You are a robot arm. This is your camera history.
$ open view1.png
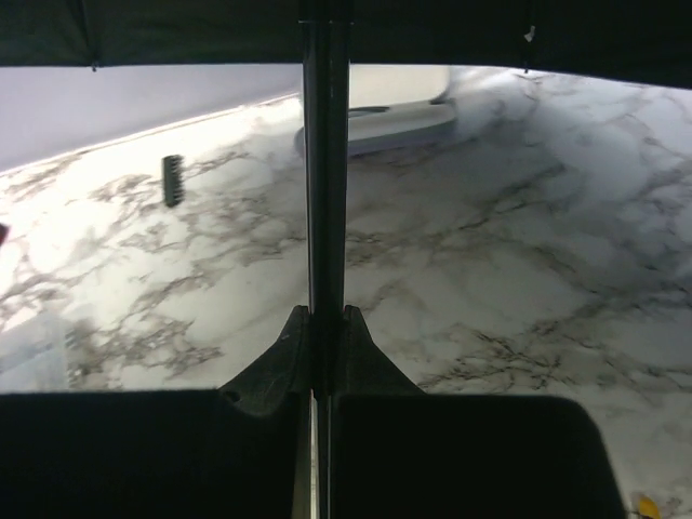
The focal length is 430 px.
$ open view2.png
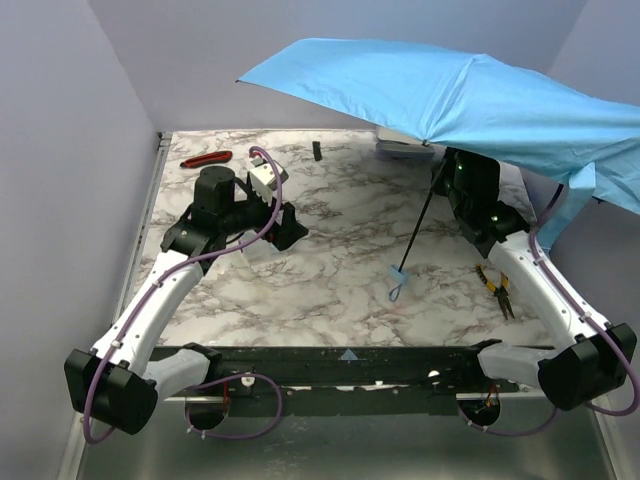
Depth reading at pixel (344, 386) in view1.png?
8.0 centimetres
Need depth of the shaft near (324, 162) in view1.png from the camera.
9.8 centimetres
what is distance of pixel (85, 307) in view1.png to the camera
51.7 centimetres
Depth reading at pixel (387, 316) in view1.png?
42.4 centimetres
